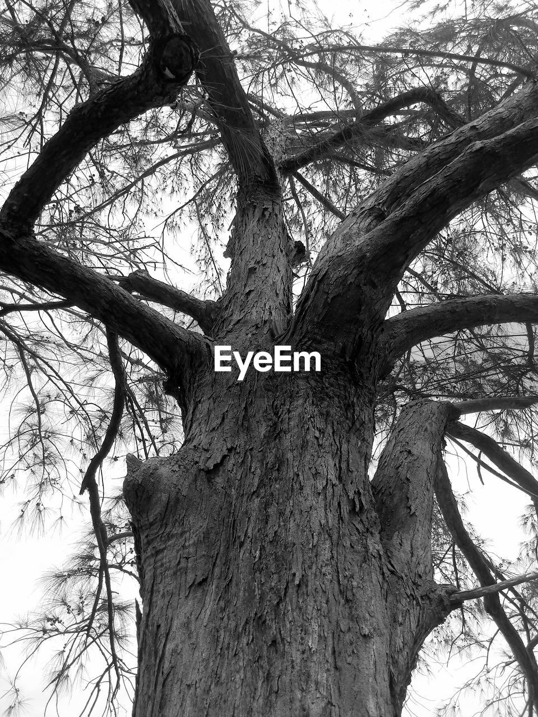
[INFO] range the thick branch seen at <410, 527> to the forked branch seen at <171, 297>: 1.48 m
[INFO] 3D distance between the bare branch seen at <94, 494> and the knot on branch seen at <174, 57>: 1.97 m
[INFO] the knot on branch seen at <174, 57> width (real): 0.15 m
